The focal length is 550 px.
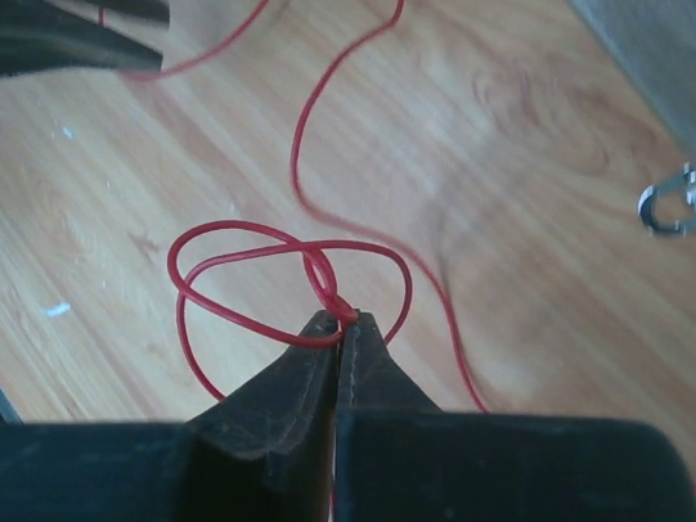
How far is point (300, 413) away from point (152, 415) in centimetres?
23.7

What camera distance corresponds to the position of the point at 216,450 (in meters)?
0.041

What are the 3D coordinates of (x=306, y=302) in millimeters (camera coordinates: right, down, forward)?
(-16, 16, 219)

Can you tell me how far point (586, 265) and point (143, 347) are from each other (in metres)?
0.219

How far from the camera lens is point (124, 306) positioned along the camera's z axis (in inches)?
11.26

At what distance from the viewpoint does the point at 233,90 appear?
0.216 m

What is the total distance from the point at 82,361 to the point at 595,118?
295 mm

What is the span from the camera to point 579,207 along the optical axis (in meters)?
0.156

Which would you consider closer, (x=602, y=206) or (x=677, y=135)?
(x=677, y=135)

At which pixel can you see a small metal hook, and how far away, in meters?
[673, 205], 0.142 meters

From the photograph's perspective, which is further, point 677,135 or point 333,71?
point 333,71

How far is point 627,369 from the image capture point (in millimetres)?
158

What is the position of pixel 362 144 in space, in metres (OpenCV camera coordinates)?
(0.005, -0.040, 0.190)

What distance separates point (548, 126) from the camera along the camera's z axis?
6.11 inches

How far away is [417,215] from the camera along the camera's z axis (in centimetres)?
18.4

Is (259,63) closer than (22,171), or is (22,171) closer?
(259,63)

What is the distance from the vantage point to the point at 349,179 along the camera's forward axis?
195mm

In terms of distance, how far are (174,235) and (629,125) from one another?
19.0cm

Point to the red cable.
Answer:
(243, 252)
